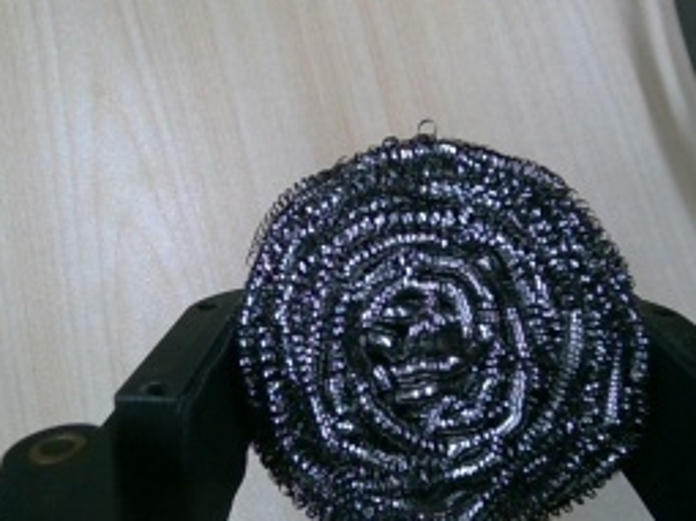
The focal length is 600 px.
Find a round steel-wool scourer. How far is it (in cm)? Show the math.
Position in the image: (443, 334)
Opposite edges: (256, 409), (627, 270)
Size in pixels = √((627 - 256)² + (409 - 270)²) = 396 px
Actual size ≈ 4.5 cm
Depth = focal length × actual size / size in pixels = 600 × 4.5 / 396 = 6.8 cm
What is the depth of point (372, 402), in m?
0.06
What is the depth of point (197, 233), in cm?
16.7
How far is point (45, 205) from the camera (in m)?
0.17
